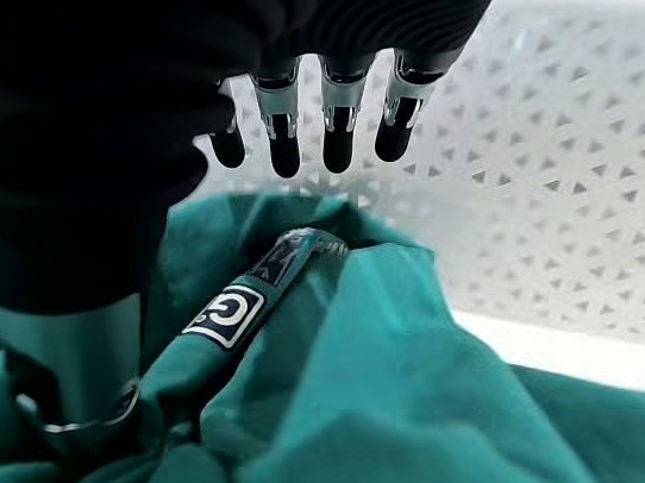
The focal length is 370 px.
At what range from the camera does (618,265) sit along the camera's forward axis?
0.23 meters

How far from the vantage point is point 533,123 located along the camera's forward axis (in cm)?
22.3

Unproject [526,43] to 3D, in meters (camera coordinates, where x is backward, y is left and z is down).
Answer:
(-0.213, -0.109, -0.106)

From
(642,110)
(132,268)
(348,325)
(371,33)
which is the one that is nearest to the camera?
(132,268)

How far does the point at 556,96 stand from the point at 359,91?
0.13 meters

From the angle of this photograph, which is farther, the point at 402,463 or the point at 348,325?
the point at 348,325

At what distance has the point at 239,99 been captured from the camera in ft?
0.78

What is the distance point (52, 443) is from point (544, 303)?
270 mm

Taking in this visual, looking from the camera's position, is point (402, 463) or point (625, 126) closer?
point (402, 463)

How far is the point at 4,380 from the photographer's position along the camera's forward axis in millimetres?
70

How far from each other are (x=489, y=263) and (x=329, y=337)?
159 mm

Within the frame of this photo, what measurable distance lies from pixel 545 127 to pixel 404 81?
135 millimetres

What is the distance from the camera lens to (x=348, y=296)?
15.1 cm

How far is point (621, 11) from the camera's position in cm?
20.0

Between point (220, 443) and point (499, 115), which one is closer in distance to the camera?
point (220, 443)

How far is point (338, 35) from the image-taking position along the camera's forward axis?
85 millimetres

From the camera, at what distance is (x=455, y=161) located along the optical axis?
0.770 feet

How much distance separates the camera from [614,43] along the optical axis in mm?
206

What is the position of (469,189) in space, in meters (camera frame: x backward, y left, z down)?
(-0.238, -0.089, -0.031)

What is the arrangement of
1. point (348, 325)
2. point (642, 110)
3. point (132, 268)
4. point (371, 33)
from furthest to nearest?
1. point (642, 110)
2. point (348, 325)
3. point (371, 33)
4. point (132, 268)

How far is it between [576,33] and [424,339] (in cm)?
18.5

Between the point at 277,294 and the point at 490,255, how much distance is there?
16.3cm

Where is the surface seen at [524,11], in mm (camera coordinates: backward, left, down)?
(-207, -104, -119)
